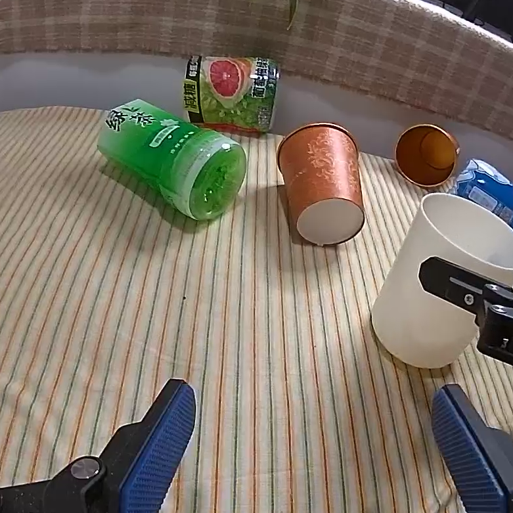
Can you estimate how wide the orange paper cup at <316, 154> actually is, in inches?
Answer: roughly 2.2 inches
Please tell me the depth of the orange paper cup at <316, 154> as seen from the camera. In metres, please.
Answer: roughly 0.297 metres
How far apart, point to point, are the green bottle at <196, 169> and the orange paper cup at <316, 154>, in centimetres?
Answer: roughly 9.5 centimetres
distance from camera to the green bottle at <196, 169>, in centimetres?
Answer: roughly 25.2 centimetres
